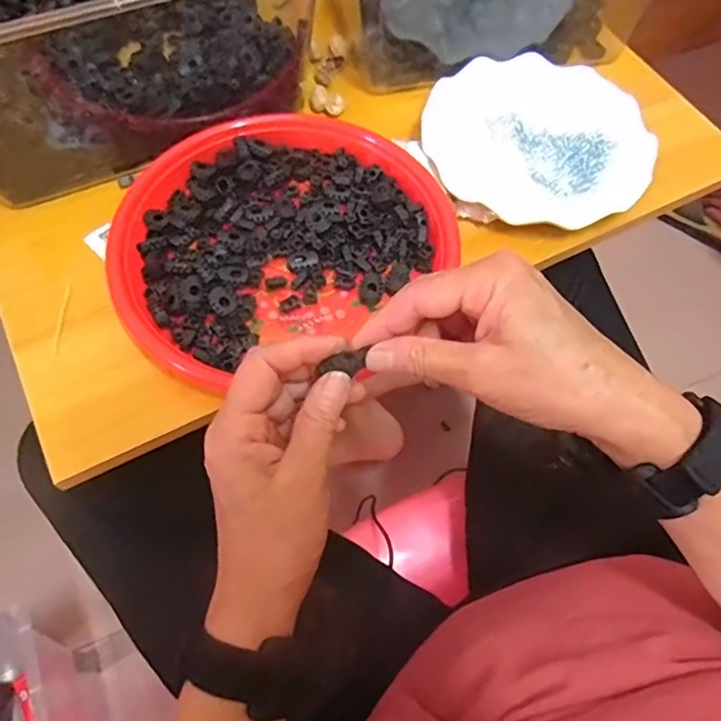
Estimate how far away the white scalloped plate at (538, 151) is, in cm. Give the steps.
Opposite edges: (421, 144), (659, 144)
True span ~ 19.5 cm
Span in pixels = 659 - 421 = 238 px
Focal length ~ 600 px
Depth = focal length * true span / span in pixels = 600 * 19.5 / 238 = 49.2 cm
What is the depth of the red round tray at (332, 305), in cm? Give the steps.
Opposite edges: (114, 310), (429, 173)
True span ~ 25.2 cm
Span in pixels = sqrt((429 - 114)**2 + (310 - 173)**2) = 344 px
Depth = focal length * true span / span in pixels = 600 * 25.2 / 344 = 44.0 cm
